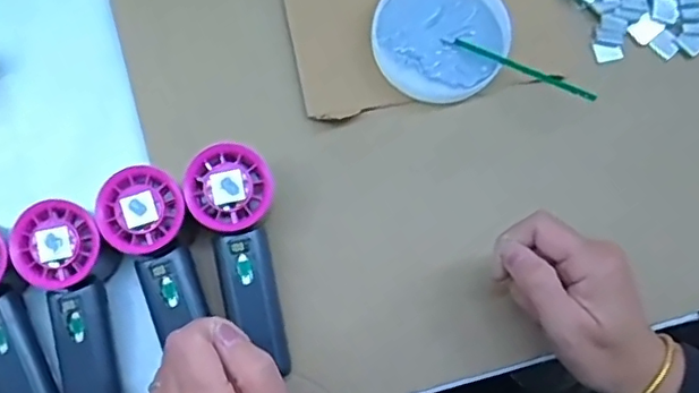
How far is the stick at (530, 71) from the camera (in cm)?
46.2
